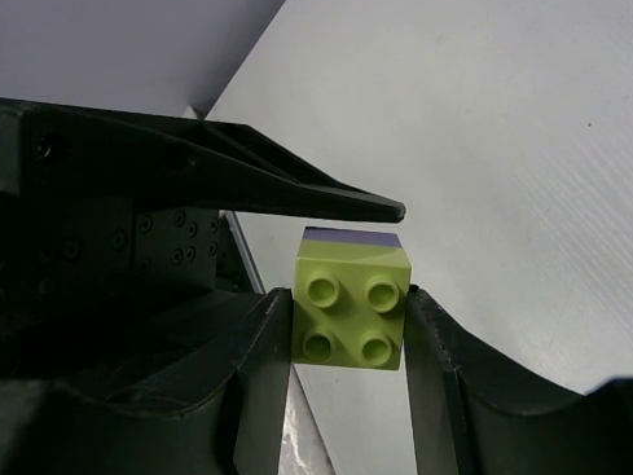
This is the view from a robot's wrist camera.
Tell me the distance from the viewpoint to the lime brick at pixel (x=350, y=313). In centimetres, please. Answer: 13.7 centimetres from the camera.
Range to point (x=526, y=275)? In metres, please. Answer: 0.330 metres, roughly.
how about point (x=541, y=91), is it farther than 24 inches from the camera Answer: no
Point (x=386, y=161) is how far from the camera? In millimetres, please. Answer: Maybe 432 millimetres.
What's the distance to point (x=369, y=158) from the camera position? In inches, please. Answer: Around 17.6 inches.
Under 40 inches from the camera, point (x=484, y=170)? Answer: yes
